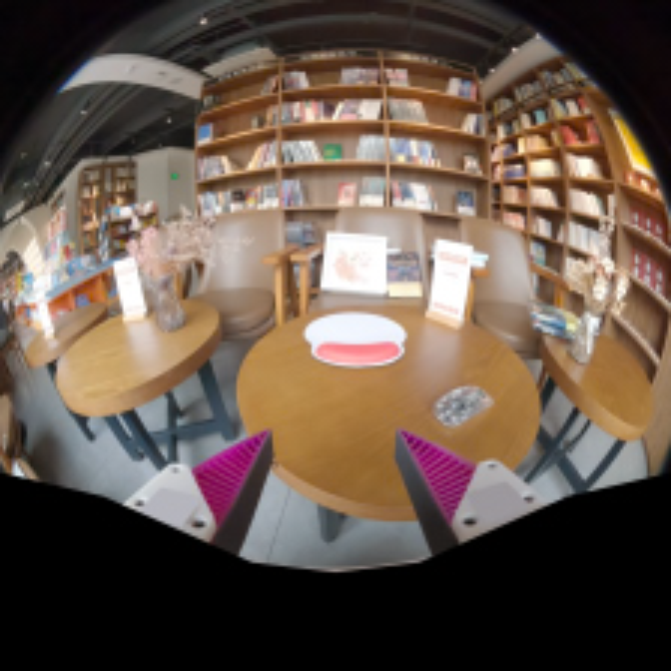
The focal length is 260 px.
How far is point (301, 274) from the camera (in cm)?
109.1
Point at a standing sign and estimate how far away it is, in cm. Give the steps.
Pixel: (354, 265)
Opposite edges: (325, 262), (384, 262)
Span in the image = 384 − 325 = 59 px
Actual span ≈ 28.4 cm
Depth = focal length × actual span ÷ span in the image = 260 × 28.4 ÷ 59 = 125.2 cm
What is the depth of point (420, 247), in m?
1.191
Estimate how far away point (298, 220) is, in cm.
229.7
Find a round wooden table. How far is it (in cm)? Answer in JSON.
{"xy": [301, 405], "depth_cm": 40.4}
